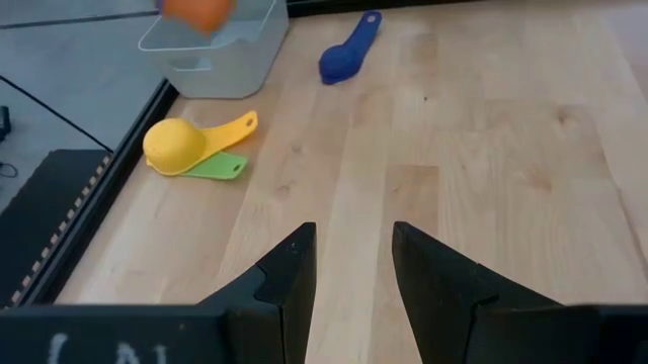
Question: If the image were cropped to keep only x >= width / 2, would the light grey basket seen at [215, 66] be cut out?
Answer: yes

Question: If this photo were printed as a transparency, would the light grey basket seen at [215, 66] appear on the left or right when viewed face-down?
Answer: right

